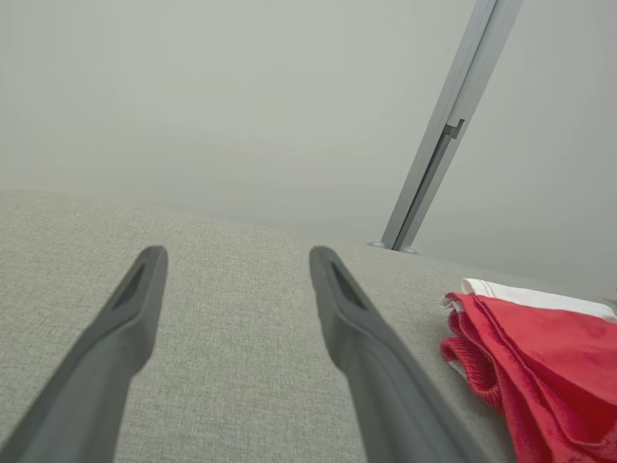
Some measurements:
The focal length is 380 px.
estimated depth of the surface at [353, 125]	702 mm
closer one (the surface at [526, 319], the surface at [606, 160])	the surface at [526, 319]
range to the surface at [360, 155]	729 mm
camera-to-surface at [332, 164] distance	734 mm
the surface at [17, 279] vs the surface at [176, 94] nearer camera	the surface at [17, 279]
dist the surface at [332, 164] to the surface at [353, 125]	80 mm
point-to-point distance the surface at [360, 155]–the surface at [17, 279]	595 mm
